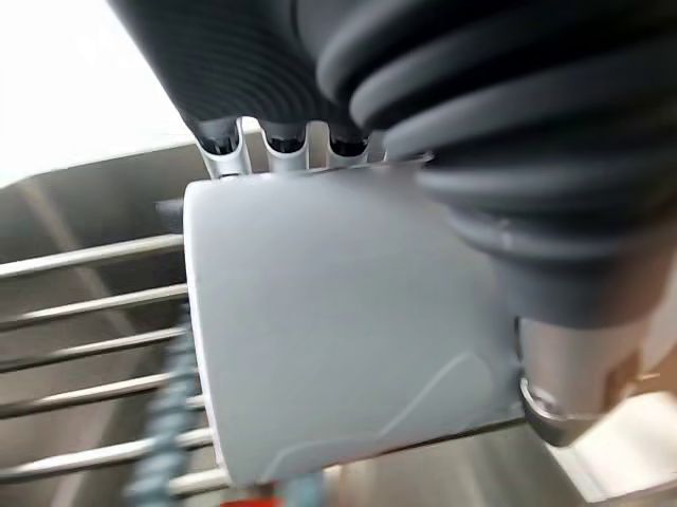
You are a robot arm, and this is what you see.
Input: Please verify whether the lens is less than 4.7 centimeters from pixel (188, 214).
Output: No
Input: Please verify whether the lens is less than 3 centimeters from pixel (281, 43).
Output: No
Input: Please verify whether the lens is less than 2.7 centimeters from pixel (440, 110).
Output: No
Input: Please verify whether the lens is less than 15 centimeters from pixel (586, 412).
Output: Yes
Input: Please verify whether the lens is less than 4 centimeters from pixel (355, 187).
Output: No
